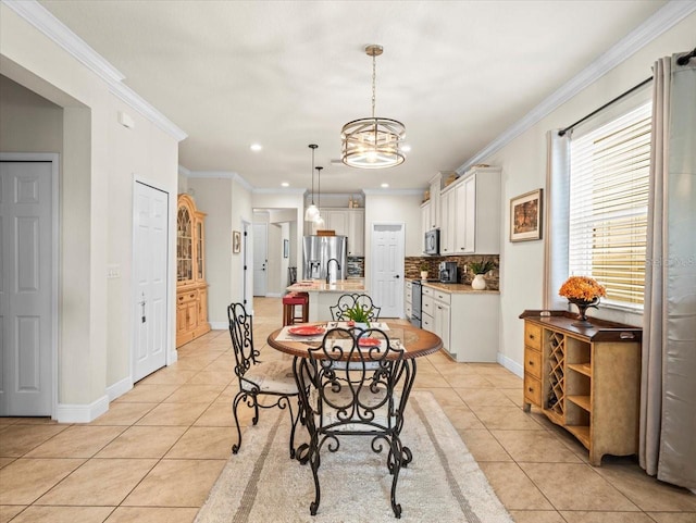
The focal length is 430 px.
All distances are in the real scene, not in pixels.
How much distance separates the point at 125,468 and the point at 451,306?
3.72 m

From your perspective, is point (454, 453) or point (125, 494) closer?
point (125, 494)

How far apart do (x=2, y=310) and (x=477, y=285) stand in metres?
4.74

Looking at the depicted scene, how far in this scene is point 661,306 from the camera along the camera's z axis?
91.0 inches

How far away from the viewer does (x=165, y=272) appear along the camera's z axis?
465cm

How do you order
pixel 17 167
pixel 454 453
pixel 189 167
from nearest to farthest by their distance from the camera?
pixel 454 453, pixel 17 167, pixel 189 167

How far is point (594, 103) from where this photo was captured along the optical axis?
10.8 ft

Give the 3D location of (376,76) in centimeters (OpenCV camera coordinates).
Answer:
(23, -147, 338)

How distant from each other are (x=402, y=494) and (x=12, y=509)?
195 cm

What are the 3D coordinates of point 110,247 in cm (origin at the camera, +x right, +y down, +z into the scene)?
(-198, -12, 355)

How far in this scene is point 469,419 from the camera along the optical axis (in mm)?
3314

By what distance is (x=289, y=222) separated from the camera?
12359mm

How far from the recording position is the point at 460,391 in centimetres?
399

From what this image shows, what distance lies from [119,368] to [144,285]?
2.73ft

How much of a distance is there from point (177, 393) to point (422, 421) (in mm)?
2221

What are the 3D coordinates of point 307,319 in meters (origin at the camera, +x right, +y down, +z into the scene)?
(-0.55, 0.77, 5.69)

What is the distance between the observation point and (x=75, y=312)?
3156 mm

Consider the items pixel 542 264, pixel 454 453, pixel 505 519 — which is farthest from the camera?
pixel 542 264

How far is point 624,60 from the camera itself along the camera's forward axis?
2.91m

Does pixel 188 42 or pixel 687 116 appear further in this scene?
pixel 188 42

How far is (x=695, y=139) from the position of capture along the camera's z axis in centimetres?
223

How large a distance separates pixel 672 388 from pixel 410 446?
60.0 inches

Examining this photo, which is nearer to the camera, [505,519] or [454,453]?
[505,519]
